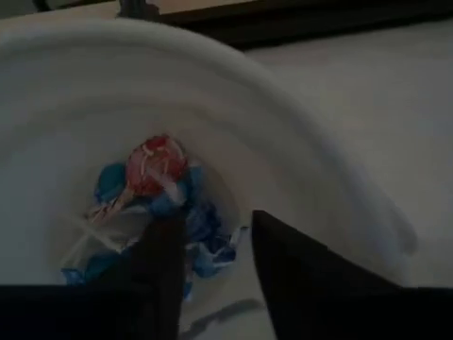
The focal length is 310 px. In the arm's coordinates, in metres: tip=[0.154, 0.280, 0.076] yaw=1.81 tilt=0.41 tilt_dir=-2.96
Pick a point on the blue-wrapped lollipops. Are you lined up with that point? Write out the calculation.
Blue-wrapped lollipops: pixel (196, 229)
Spot straight below the gripper: (209, 213)
Error right in the image ≈ -0.007 m
Error up in the image ≈ -0.009 m
Image right, in the arm's axes = (cos(yaw), sin(yaw)) = (cos(1.81), sin(1.81)) = (-0.237, 0.972)
Image up, in the arm's axes = (-sin(yaw), cos(yaw)) = (-0.972, -0.237)
Move = error right × image right + error up × image up = -0.007 × (-0.237, 0.972) + (-0.009) × (-0.972, -0.237) = (0.010, -0.005) m
New position = tip + move = (0.154, 0.280) + (0.010, -0.005) = (0.164, 0.275) m
Distance to move = √(0.010² + (-0.005)²) = 0.011 m
Lined up (within 0.02 m)? 0.011 < 0.02, so yes
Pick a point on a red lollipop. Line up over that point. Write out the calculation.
Red lollipop: pixel (156, 164)
Spot straight below the gripper: (209, 213)
Error right in the image ≈ -0.029 m
Error up in the image ≈ 0.026 m
Image right, in the arm's axes = (cos(yaw), sin(yaw)) = (cos(1.81), sin(1.81)) = (-0.237, 0.972)
Image up, in the arm's axes = (-sin(yaw), cos(yaw)) = (-0.972, -0.237)
Move = error right × image right + error up × image up = -0.029 × (-0.237, 0.972) + 0.026 × (-0.972, -0.237) = (-0.018, -0.034) m
New position = tip + move = (0.154, 0.280) + (-0.018, -0.034) = (0.136, 0.246) m
Distance to move = √((-0.018)² + (-0.034)²) = 0.038 m
Already lined up (within 0.02 m)? 0.038 ≥ 0.02, so no
